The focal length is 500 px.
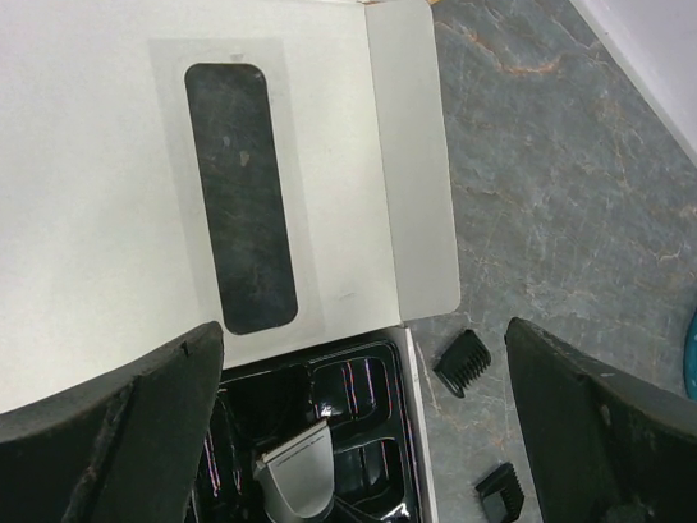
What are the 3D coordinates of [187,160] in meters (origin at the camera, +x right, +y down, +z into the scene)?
(-0.087, -0.055, 0.277)

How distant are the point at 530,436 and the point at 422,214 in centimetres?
19.7

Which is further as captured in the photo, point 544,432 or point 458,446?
point 458,446

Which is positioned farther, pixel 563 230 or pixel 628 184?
pixel 628 184

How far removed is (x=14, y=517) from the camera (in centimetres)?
6.4

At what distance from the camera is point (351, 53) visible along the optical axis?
0.32 m

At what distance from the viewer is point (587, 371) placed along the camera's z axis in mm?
98

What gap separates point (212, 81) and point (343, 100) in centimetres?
7.9

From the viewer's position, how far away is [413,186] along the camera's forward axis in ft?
1.01

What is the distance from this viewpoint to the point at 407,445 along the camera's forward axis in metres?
0.35

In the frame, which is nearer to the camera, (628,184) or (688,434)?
(688,434)

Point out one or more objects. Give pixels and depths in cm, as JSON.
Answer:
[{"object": "black tray", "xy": [368, 402], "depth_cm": 34.4}, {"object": "open white box", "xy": [82, 216], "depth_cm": 25.5}]

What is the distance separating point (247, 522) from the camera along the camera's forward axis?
30.7cm

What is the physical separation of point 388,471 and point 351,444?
43 mm

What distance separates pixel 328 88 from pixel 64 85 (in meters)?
0.14

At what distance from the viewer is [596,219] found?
0.51 meters

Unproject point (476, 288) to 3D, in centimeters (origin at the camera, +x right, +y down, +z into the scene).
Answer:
(11.4, 2.4, 44.3)

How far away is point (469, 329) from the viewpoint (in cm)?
43.5
